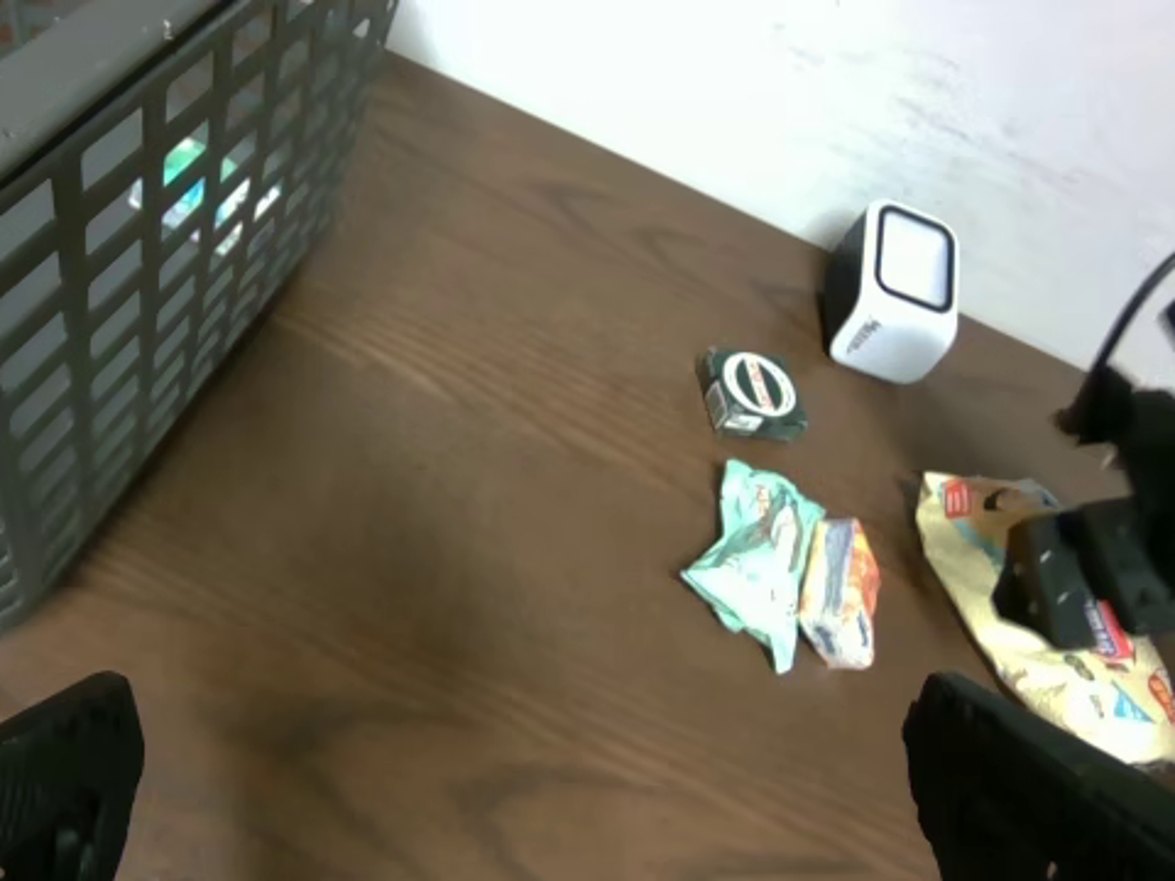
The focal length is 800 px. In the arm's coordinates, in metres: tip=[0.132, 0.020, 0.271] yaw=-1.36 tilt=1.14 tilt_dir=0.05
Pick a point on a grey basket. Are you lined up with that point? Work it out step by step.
Grey basket: at (13, 258)
Where the gripper would land, going straight down: below the image
Gap right in the image: about -0.102 m
Gap up in the image: about 0.109 m
Image right, in the arm's axes = (cos(yaw), sin(yaw)) = (cos(-1.36), sin(-1.36)) = (0.209, -0.978)
Image up, in the arm's axes = (-sin(yaw), cos(yaw)) = (0.978, 0.209)
Move = gap right * image right + gap up * image up = -0.102 * (0.209, -0.978) + 0.109 * (0.978, 0.209) = (0.085, 0.123) m
Target = tip + move = (0.132, 0.020) + (0.085, 0.123) = (0.217, 0.143) m
Length of the move = sqrt(0.085^2 + 0.123^2) = 0.150 m
Lined up (within 0.02 m)? 0.150 >= 0.02, so no
